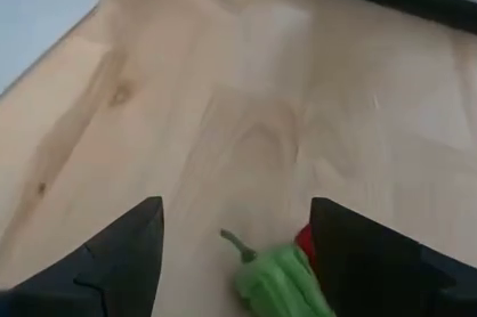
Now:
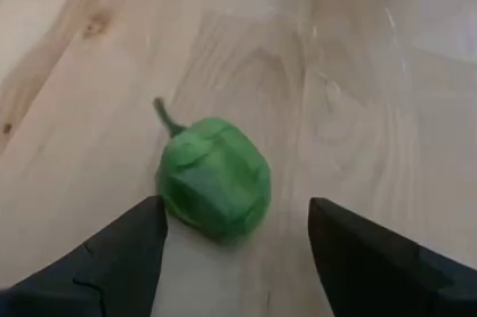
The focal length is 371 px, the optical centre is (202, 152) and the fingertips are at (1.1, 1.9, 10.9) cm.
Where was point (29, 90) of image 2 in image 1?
[60, 154]
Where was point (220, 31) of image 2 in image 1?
[226, 105]
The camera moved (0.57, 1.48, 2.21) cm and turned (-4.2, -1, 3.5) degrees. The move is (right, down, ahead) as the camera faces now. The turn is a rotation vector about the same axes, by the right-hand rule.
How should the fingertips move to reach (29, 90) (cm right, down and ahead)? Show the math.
Same point in image 1: (60, 154)
Lens distortion: small
Without the rotation = (60, 154) rotated by (4.2, 1, -3.5) degrees = (67, 135)
Disparity in y = 135 - 90 = 45 px
Pixels from centre = 135 - 152 = -17 px
Depth = (focal length * move down - pixels from centre * move ahead) / disparity = (371 * 1.48 - (-17) * 2.21) / 45 = (549.08 - (-37.57)) / 45 = 586.65 / 45 = 13.0 cm
Right of the camera = (x - centre x) * depth / focal length = (29 - 202) * 13.0 / 371 = -6.1 cm
Down from the camera = (y - centre y) * depth / focal length = (90 - 152) * 13.0 / 371 = -2.2 cm
From the fingertips = (right, down, depth) - fingertips = (-6.1, -2.2, 13.0) - (1.1, 1.9, 10.9) = (-7.2, -4.1, 2.1) cm
Between the fingers? no
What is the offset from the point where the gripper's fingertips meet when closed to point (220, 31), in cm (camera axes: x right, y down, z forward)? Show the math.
Same point in image 1: (226, 105)
Lens distortion: small
Without the rotation = (226, 105) rotated by (4.2, 1, -3.5) degrees = (229, 75)
Disparity in y = 75 - 31 = 44 px
Pixels from centre = 75 - 152 = -77 px
Depth = (focal length * move down - pixels from centre * move ahead) / disparity = (371 * 1.48 - (-77) * 2.21) / 44 = (549.08 - (-170.17)) / 44 = 719.25 / 44 = 16.3 cm
Right of the camera = (x - centre x) * depth / focal length = (220 - 202) * 16.3 / 371 = 0.8 cm
Down from the camera = (y - centre y) * depth / focal length = (31 - 152) * 16.3 / 371 = -5.3 cm
From the fingertips = (right, down, depth) - fingertips = (0.8, -5.3, 16.3) - (1.1, 1.9, 10.9) = (-0.3, -7.2, 5.4) cm
Between the fingers? no
